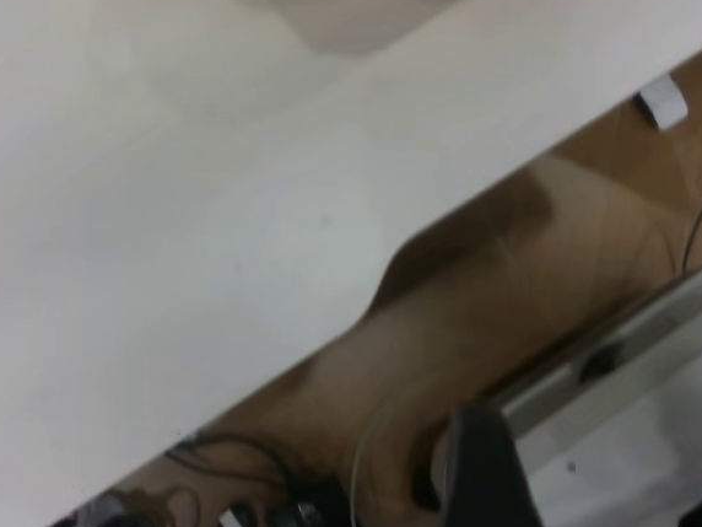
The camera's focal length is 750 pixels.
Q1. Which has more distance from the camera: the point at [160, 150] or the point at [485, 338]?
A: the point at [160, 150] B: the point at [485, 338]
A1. B

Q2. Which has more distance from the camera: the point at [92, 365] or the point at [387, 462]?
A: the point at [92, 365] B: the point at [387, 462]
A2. B

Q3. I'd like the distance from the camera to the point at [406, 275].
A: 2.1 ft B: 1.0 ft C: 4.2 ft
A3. C

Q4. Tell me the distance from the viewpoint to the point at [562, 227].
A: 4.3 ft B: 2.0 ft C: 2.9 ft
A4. A

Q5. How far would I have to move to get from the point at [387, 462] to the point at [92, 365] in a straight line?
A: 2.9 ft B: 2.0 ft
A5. A

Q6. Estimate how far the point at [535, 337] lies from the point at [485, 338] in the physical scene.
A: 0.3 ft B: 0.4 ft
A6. A

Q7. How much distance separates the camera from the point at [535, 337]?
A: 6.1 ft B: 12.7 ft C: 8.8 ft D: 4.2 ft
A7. D

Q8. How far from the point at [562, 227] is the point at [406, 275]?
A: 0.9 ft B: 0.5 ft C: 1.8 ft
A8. A

